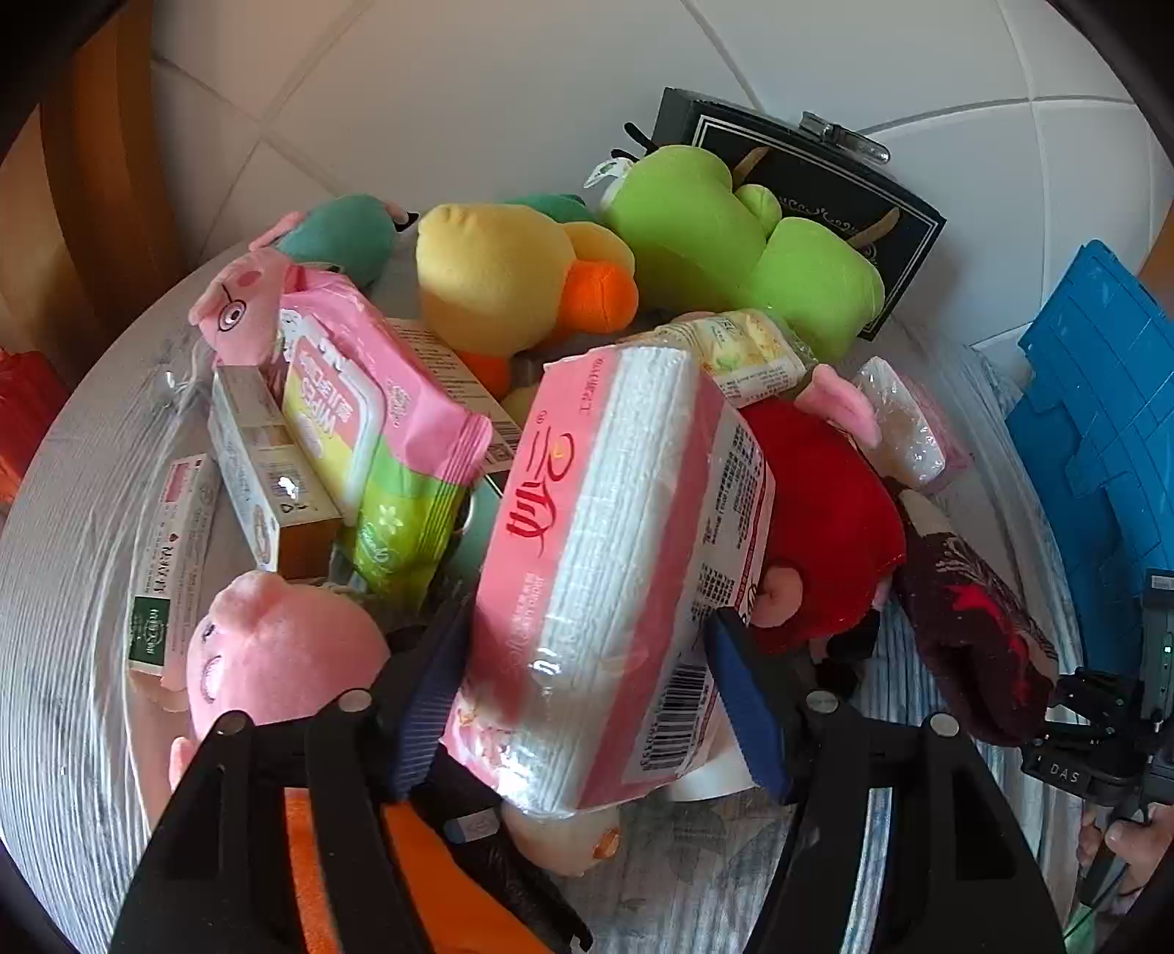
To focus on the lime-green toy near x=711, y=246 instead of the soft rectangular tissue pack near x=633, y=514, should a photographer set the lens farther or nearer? Farther.
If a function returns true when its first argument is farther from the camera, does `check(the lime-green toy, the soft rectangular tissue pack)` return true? Yes.
